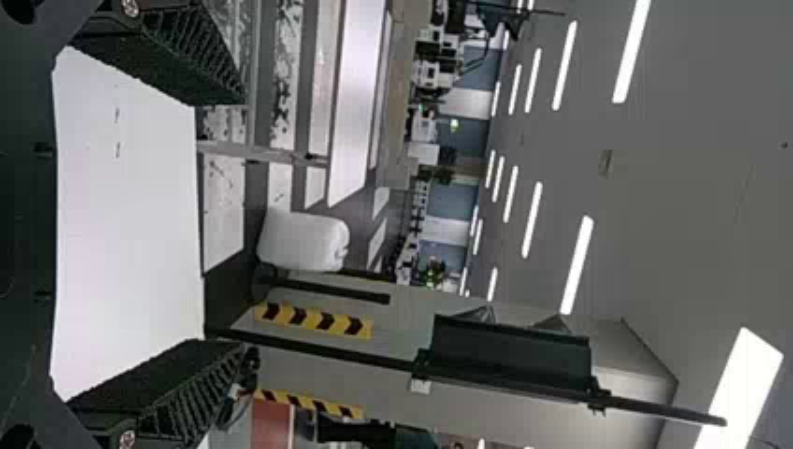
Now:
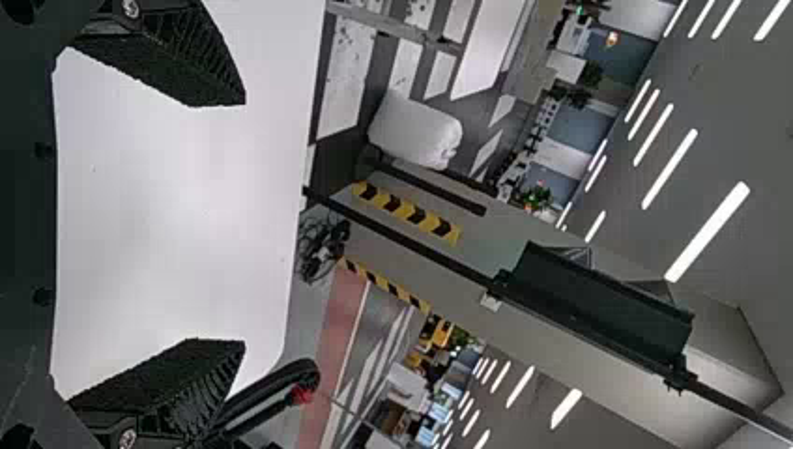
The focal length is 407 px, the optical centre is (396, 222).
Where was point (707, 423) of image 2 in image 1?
[639, 435]
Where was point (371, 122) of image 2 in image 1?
[258, 241]
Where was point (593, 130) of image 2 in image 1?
[464, 199]
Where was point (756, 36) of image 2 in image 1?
[553, 106]
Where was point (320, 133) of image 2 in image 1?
[207, 265]
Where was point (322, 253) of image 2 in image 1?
[234, 391]
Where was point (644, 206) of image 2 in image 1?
[524, 255]
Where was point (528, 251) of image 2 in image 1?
[438, 324]
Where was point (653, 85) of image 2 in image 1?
[498, 153]
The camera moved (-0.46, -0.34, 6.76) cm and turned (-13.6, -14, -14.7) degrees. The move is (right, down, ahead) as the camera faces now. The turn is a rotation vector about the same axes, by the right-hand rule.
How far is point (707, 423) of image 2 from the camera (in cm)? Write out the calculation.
Match in image 1: (639, 435)
Lens distortion: small
Without the rotation = (639, 435) rotated by (13.6, 14, 14.7) degrees = (699, 417)
Disparity in x = 699 - 707 = -8 px, too small to triangulate
Depth ~ 239.5 cm
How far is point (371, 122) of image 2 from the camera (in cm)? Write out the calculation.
Match in image 1: (258, 241)
Lens distortion: small
Without the rotation = (258, 241) rotated by (13.6, 14, 14.7) degrees = (372, 123)
Disparity in x = 372 - 371 = 1 px, too small to triangulate
Depth ~ 260.9 cm
